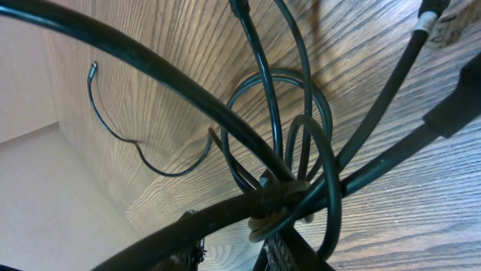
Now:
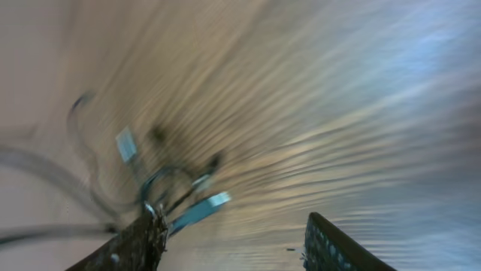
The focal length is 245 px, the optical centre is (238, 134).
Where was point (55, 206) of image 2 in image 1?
[102, 186]
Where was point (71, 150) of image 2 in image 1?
[92, 128]
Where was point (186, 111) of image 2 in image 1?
[176, 26]
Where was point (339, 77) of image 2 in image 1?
out of view
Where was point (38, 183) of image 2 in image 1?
[80, 169]
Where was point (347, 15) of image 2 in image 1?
out of view
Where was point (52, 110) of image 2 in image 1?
[61, 94]
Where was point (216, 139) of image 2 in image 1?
[219, 45]
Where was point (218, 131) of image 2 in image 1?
[219, 32]
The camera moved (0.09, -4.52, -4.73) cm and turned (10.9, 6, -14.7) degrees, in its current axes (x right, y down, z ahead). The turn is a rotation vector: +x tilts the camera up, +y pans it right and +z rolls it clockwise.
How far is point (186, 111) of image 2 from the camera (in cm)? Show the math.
Match in image 1: (176, 26)
Lens distortion: small
Without the rotation = (176, 26) rotated by (-10.9, -6, 14.7) degrees = (176, 61)
Disparity in y = 61 - 111 = -50 px
Pixels from centre = 61 - 134 = -73 px
Depth = (focal length · move down - pixels from centre · move ahead) / disparity = (245 · (-4.52) - (-73) · (-4.73)) / (-50) = (-1107.4 - 345.29) / (-50) = -1452.69 / (-50) = 29.1 cm
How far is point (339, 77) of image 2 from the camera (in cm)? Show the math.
Match in image 1: out of view, so can't triangulate
Depth by eye ≈ 17.2 cm
